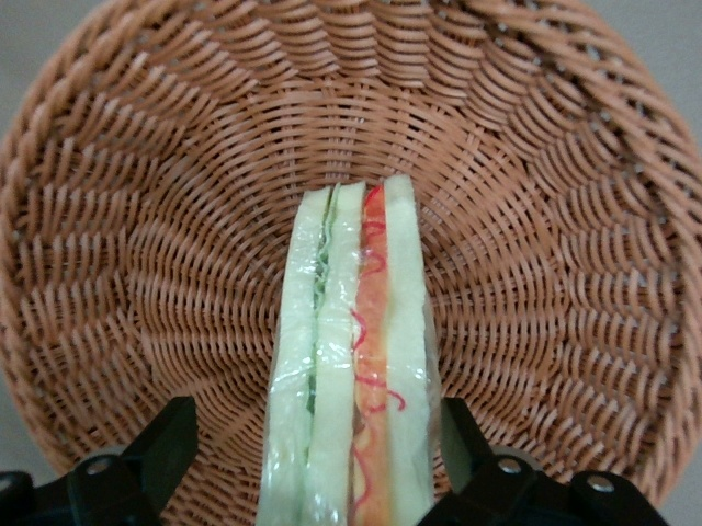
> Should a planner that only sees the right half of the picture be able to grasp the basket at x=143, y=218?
No.
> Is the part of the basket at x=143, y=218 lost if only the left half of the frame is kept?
No.
